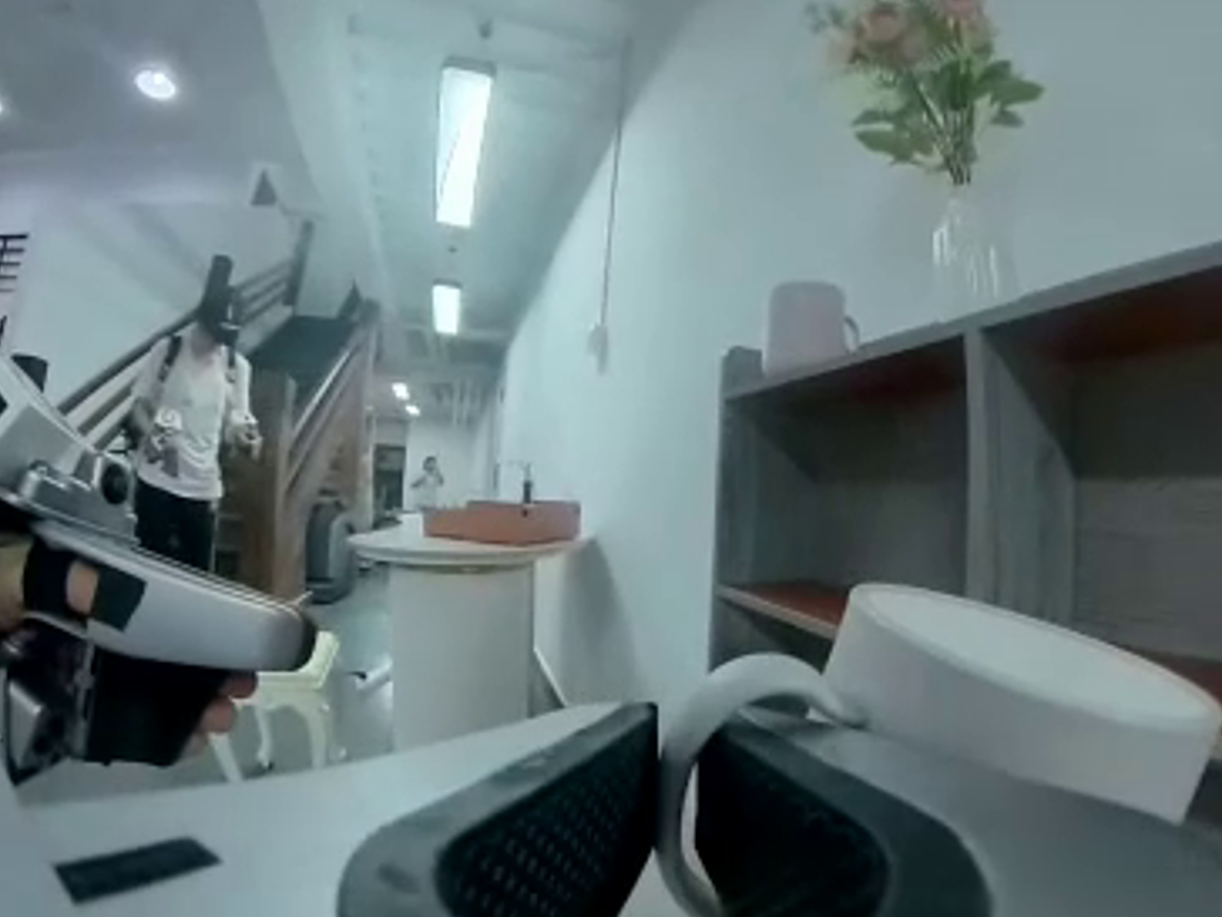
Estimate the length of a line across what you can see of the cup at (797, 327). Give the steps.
True span ~ 8.9 cm
Edge pixels: (767, 327), (854, 327)
Apparent span = 854 - 767 = 87 px
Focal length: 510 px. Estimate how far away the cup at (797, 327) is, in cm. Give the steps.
Depth = focal length * true span / apparent span = 510 * 8.9 / 87 = 52.2 cm
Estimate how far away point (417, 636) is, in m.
0.88
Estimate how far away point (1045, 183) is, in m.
0.35
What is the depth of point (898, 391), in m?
0.46
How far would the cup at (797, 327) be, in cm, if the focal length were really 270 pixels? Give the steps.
Depth = focal length * true span / apparent span = 270 * 8.9 / 87 = 27.6 cm
